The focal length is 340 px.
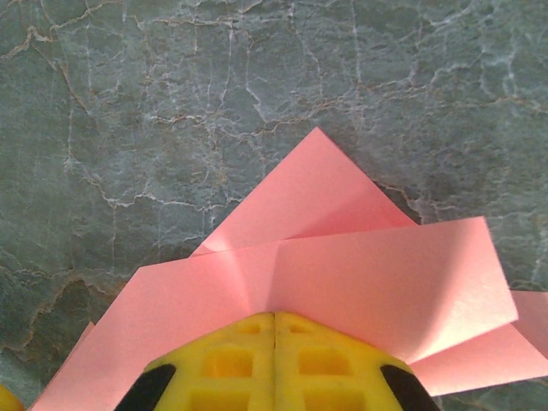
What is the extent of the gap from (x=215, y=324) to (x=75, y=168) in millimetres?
78

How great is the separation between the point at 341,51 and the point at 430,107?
0.089 feet

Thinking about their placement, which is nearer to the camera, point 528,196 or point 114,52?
point 528,196

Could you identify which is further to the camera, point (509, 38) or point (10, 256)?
point (10, 256)

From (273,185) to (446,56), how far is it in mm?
53

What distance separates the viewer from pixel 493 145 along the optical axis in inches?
2.99

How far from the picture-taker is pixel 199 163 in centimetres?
10.3

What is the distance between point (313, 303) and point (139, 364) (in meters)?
0.050

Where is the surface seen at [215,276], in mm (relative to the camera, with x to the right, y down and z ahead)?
(-18, 21, 95)

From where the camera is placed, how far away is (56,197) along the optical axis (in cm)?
12.4

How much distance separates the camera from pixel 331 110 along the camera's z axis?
0.089m

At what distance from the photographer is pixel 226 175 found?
10.0cm

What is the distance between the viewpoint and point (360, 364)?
0.211 ft

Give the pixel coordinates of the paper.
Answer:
(342, 274)

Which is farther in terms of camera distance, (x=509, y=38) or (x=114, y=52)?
(x=114, y=52)

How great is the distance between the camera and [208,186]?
0.334 ft

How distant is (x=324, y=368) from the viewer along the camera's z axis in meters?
0.073

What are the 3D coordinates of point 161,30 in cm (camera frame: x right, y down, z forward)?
(-3.7, -5.6, 10.7)
